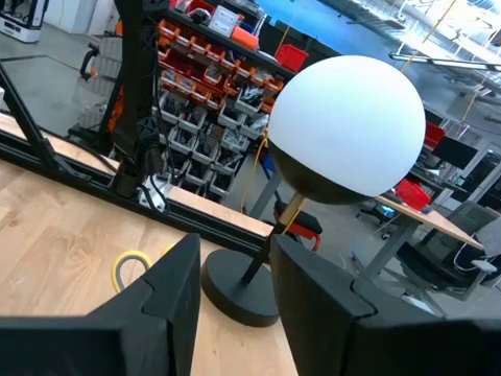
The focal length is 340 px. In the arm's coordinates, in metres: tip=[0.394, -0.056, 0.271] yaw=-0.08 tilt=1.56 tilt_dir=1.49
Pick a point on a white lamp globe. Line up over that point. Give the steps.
White lamp globe: at (347, 121)
Spot straight below the gripper: below the image
Offset right in the image ≈ 0.151 m
Offset up in the image ≈ 0.305 m
Image right, in the arm's axes = (cos(yaw), sin(yaw)) = (cos(-0.08), sin(-0.08)) = (0.997, -0.080)
Image up, in the arm's axes = (-sin(yaw), cos(yaw)) = (0.080, 0.997)
Move = offset right · image right + offset up · image up = 0.151 · (0.997, -0.080) + 0.305 · (0.080, 0.997) = (0.175, 0.292) m
Target = tip + move = (0.394, -0.056) + (0.175, 0.292) = (0.569, 0.236) m
Length of the move = √(0.175² + 0.292²) = 0.340 m
Lined up before moving (within 0.02 m)? 0.340 ≥ 0.02, so no
